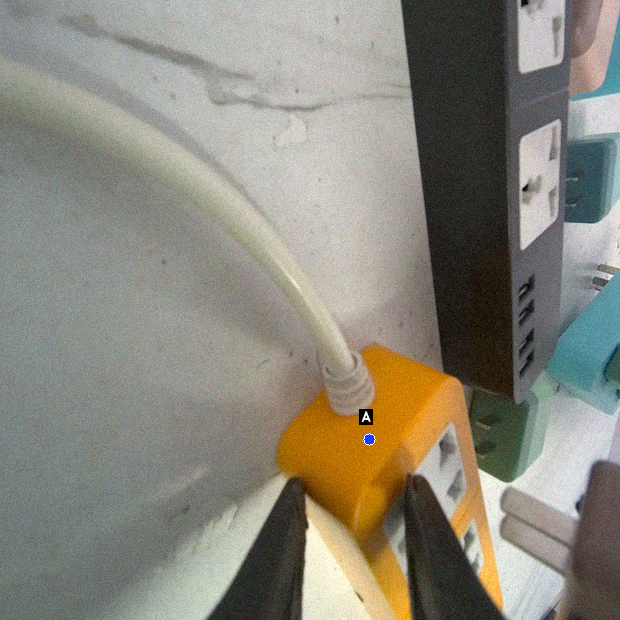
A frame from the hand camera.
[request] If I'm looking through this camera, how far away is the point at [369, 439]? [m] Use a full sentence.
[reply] The point at [369, 439] sits 0.09 m from the camera.
